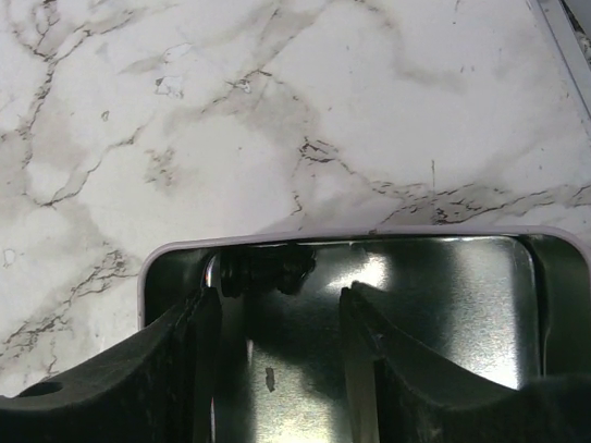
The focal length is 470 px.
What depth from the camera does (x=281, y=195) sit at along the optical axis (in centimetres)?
17.3

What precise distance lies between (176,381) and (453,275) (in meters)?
0.10

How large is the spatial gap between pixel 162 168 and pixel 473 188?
0.377 feet

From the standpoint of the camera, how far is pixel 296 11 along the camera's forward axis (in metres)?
0.18

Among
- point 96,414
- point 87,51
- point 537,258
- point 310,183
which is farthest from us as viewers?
point 87,51

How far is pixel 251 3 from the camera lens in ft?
0.59

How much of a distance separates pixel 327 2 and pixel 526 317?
12.9 centimetres

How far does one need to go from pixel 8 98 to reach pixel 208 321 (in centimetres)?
14.5

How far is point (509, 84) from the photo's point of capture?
159mm

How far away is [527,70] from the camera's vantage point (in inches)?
6.21

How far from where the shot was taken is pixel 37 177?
0.644 ft

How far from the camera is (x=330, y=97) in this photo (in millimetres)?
172

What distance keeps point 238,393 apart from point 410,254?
78 millimetres

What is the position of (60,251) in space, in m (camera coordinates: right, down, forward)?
(-0.096, 0.013, 0.192)

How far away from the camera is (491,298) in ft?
0.50

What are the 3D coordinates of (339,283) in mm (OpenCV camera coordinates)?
(15, 21, 163)

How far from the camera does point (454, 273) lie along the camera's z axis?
0.15 meters

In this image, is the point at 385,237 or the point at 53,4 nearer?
the point at 385,237

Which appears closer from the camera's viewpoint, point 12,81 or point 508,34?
point 508,34

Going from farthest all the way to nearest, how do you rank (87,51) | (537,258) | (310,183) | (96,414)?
(87,51), (310,183), (537,258), (96,414)

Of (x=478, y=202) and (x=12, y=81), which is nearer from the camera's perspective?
(x=478, y=202)

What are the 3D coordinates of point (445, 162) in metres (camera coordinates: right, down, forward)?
(0.051, -0.020, 0.161)

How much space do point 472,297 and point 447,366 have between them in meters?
0.08
